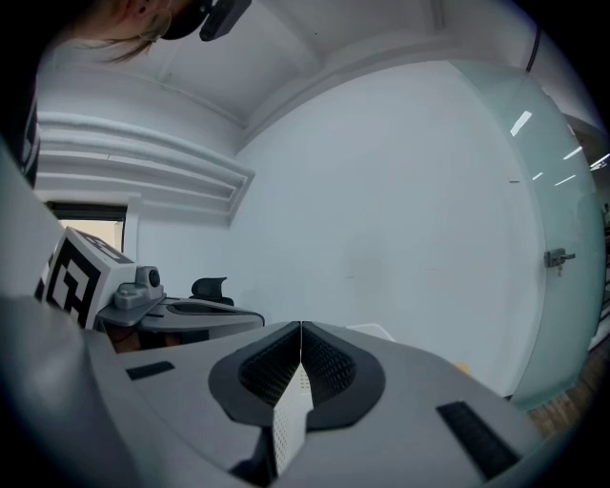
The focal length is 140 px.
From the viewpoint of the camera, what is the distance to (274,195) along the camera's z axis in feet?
3.608

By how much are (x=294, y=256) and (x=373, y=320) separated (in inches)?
24.85

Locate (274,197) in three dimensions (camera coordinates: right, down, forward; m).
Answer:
(-0.233, -0.400, 1.100)

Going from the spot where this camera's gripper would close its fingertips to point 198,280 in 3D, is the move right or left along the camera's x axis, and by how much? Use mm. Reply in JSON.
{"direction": "left", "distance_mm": 797}

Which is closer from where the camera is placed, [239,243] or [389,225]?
[389,225]

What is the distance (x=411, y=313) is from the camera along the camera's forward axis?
1.969 feet

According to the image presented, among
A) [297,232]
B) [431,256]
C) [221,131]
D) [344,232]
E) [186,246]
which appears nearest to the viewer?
[431,256]

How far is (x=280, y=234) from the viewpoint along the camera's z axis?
3.493ft

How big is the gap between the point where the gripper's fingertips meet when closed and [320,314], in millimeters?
868

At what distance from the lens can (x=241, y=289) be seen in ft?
4.416

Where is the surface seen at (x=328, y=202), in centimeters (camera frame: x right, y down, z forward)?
(14.8, -28.1, 86.0)

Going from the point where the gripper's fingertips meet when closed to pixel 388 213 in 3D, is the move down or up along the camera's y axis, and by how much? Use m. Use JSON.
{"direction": "up", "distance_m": 0.230}

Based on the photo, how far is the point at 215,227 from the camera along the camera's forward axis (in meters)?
1.377

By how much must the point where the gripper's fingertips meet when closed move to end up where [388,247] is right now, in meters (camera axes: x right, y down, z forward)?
(0.438, -0.056, 0.572)

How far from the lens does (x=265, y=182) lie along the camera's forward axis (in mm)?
1164

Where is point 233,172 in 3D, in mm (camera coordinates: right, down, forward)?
(-618, -669, 1110)

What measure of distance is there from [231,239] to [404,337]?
65.46 inches

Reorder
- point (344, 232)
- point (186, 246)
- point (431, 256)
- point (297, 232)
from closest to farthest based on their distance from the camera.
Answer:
point (431, 256)
point (344, 232)
point (297, 232)
point (186, 246)

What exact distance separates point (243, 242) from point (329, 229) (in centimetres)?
86.7

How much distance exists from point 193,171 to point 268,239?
90.0 cm

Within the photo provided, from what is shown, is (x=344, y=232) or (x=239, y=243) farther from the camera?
(x=239, y=243)

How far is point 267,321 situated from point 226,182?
135.6 cm

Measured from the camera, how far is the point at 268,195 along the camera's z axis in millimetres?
1142

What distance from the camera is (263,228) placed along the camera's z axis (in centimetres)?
116.9

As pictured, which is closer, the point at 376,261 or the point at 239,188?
the point at 376,261

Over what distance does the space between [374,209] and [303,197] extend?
470mm

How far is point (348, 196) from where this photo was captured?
792mm
